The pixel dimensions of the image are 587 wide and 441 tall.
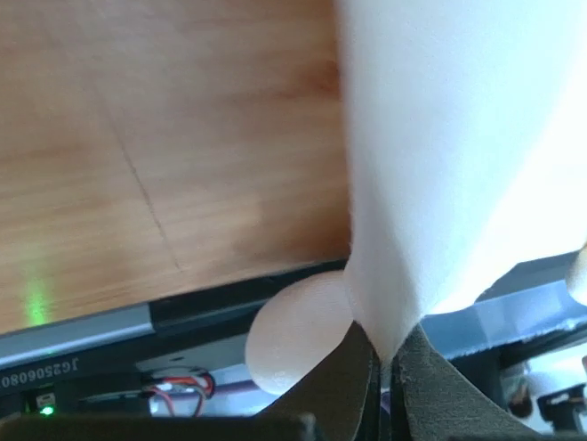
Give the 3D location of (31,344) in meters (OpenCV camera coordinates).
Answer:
(-0.096, 0.047, 0.233)

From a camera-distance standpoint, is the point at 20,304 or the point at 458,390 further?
the point at 20,304

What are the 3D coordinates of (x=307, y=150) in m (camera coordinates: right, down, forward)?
(0.004, -0.016, 0.133)

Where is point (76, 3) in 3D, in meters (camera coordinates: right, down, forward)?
(-0.028, -0.028, 0.082)

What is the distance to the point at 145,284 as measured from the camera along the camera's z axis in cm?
19.8

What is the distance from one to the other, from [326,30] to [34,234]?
0.088 metres

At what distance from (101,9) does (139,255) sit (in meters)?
0.098

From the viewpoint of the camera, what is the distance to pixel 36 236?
0.146 metres

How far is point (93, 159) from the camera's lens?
119mm

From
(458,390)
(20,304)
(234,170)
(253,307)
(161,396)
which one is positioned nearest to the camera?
(458,390)

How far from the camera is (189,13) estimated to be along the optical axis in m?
0.087

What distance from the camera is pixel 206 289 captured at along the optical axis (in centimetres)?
21.9

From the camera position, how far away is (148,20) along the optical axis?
0.285ft

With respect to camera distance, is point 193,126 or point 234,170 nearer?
point 193,126

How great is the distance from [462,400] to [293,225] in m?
0.101

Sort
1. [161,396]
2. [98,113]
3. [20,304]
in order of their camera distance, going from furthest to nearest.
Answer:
[161,396] → [20,304] → [98,113]

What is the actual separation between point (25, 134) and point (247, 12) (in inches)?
1.80

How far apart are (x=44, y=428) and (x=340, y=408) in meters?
0.051

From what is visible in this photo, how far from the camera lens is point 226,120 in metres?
0.116

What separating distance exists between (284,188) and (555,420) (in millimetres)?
1025

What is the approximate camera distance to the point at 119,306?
21.3cm

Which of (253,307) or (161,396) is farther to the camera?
(161,396)

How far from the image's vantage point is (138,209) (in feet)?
0.474
